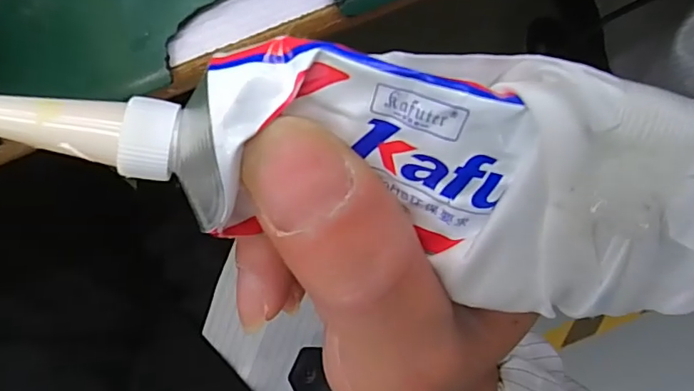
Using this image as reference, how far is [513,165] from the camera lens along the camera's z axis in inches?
3.36

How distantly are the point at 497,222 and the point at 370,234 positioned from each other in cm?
2.2

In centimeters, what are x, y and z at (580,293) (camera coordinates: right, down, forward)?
(4.6, 1.9, 10.1)

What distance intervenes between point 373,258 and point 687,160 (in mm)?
59

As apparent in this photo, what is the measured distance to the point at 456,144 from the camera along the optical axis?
0.084 meters

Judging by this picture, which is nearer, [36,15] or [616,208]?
[616,208]

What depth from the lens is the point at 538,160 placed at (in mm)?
84

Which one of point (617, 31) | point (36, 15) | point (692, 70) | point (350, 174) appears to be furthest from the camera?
point (617, 31)

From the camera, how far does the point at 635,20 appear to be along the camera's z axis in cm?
44.6

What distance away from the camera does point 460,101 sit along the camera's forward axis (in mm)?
79

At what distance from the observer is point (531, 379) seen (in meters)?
0.191

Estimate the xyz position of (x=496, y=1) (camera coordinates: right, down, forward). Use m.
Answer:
(0.218, -0.281, 0.725)

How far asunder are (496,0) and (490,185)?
72.1cm

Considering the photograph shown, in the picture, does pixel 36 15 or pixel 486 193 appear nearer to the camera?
pixel 486 193

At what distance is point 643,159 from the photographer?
8.5cm

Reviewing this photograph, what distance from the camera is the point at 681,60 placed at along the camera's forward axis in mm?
369

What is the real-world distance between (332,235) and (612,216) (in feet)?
0.164

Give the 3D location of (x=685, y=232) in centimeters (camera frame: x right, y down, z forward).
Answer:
(6.3, 0.7, 9.3)

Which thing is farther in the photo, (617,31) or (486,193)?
(617,31)

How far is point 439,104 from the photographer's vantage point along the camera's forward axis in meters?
0.080

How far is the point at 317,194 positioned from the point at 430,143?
2.1 cm

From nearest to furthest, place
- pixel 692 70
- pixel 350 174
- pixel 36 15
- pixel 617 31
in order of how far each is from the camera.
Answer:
1. pixel 350 174
2. pixel 36 15
3. pixel 692 70
4. pixel 617 31

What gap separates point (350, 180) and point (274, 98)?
19 mm
